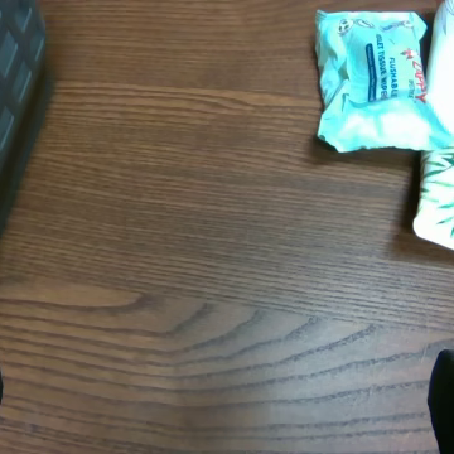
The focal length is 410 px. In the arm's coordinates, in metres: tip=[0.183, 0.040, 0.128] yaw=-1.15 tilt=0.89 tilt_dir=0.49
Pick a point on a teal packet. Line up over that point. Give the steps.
Teal packet: pixel (378, 115)
Spot straight below the gripper: (226, 397)
Error right in the picture ≈ 0.096 m
Error up in the picture ≈ 0.159 m
Picture right, in the arm's axes = (cos(yaw), sin(yaw)) = (cos(-1.15), sin(-1.15)) = (0.408, -0.913)
Picture up, in the arm's axes = (-sin(yaw), cos(yaw)) = (0.913, 0.408)
Move = error right × picture right + error up × picture up = 0.096 × (0.408, -0.913) + 0.159 × (0.913, 0.408) = (0.184, -0.023) m
Goal = tip + move = (0.183, 0.040) + (0.184, -0.023) = (0.367, 0.017) m
Length of the move = √(0.184² + (-0.023)²) = 0.185 m
Lined up already (within 0.02 m)? 0.185 ≥ 0.02, so no
